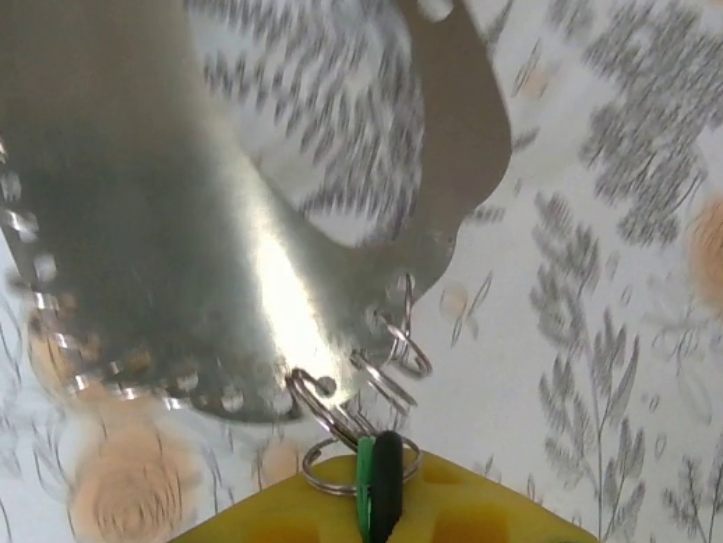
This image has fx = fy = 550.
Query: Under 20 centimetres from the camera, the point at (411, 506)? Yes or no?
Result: Yes
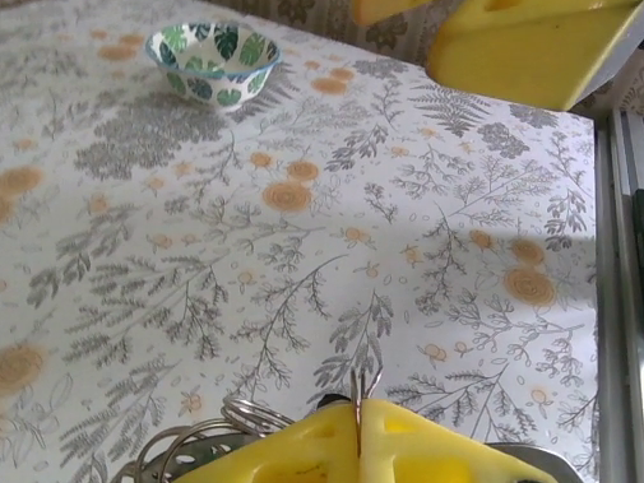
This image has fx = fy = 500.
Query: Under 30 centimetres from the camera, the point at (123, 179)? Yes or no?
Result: No
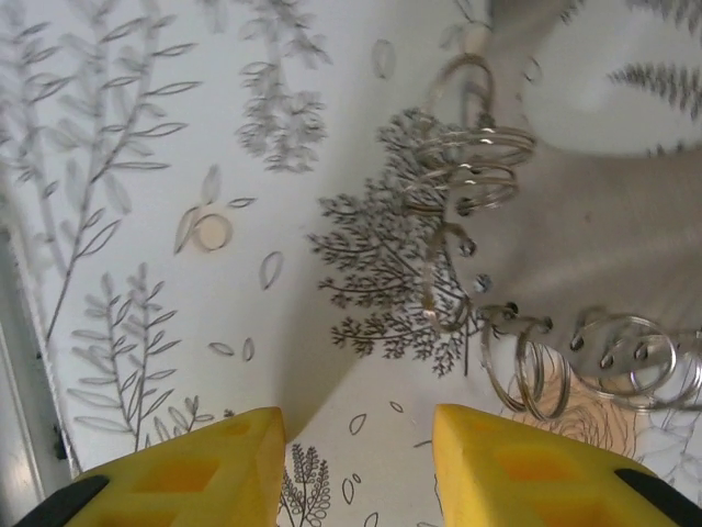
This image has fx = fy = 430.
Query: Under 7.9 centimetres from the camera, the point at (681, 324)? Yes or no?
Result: No
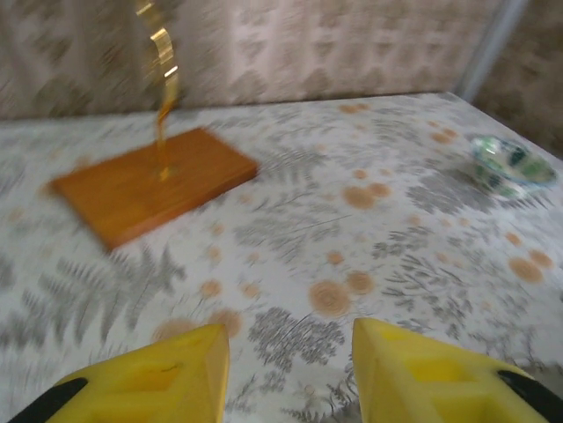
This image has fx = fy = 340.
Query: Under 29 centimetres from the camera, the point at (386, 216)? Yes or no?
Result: No
